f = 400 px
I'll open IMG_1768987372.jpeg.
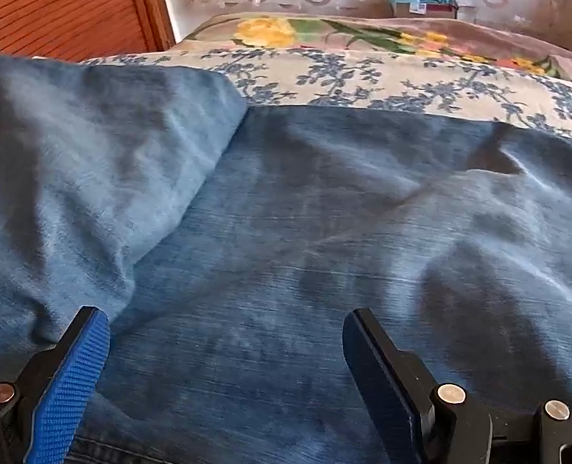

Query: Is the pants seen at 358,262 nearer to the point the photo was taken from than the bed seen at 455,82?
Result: Yes.
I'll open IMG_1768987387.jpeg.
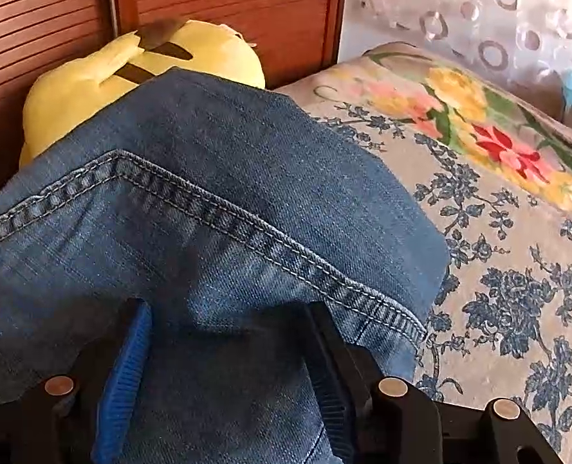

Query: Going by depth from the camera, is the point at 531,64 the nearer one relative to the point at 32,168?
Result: No.
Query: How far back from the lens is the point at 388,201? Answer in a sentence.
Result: Relative to the camera, the point at 388,201 sits at a depth of 139 mm.
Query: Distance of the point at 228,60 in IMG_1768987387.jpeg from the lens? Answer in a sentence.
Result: The distance from the camera to the point at 228,60 in IMG_1768987387.jpeg is 523 mm.
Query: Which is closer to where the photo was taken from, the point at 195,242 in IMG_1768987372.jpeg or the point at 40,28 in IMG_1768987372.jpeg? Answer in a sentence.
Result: Depth-wise, of the point at 195,242 in IMG_1768987372.jpeg and the point at 40,28 in IMG_1768987372.jpeg, the nearer is the point at 195,242 in IMG_1768987372.jpeg.
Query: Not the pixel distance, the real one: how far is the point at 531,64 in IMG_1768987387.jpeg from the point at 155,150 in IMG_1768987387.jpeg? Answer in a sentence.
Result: The point at 531,64 in IMG_1768987387.jpeg and the point at 155,150 in IMG_1768987387.jpeg are 1986 mm apart.
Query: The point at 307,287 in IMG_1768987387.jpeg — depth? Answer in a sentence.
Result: Along the camera's viewing axis, the point at 307,287 in IMG_1768987387.jpeg is 120 mm out.
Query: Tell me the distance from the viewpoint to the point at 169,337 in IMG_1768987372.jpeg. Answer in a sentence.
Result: From the look of it, the point at 169,337 in IMG_1768987372.jpeg is 163 mm from the camera.
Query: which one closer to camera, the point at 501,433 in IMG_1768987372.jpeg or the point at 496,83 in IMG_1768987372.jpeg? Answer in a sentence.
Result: Of the two, the point at 501,433 in IMG_1768987372.jpeg and the point at 496,83 in IMG_1768987372.jpeg, the one nearest the camera is the point at 501,433 in IMG_1768987372.jpeg.
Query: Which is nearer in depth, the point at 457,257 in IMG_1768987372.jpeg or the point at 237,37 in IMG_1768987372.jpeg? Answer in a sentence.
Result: Comparing the point at 457,257 in IMG_1768987372.jpeg with the point at 237,37 in IMG_1768987372.jpeg, the nearer to the camera is the point at 457,257 in IMG_1768987372.jpeg.
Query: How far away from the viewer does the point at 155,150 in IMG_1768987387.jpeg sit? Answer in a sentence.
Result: Relative to the camera, the point at 155,150 in IMG_1768987387.jpeg sits at a depth of 128 mm.
